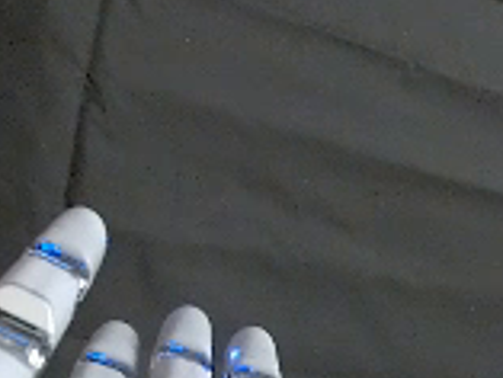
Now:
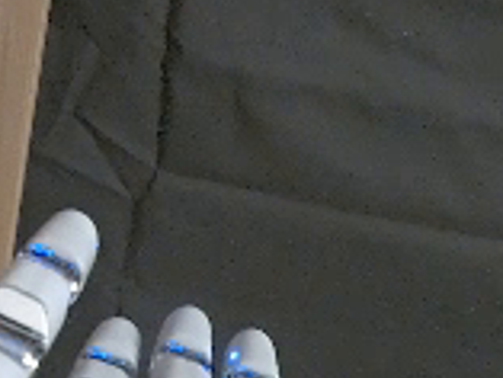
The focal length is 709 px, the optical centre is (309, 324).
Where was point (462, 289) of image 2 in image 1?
out of view
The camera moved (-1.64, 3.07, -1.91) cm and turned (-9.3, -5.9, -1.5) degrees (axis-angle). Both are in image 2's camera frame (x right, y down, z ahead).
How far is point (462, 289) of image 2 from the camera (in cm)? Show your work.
Match in image 1: out of view, so can't triangulate
Depth by eye ≈ 73.5 cm
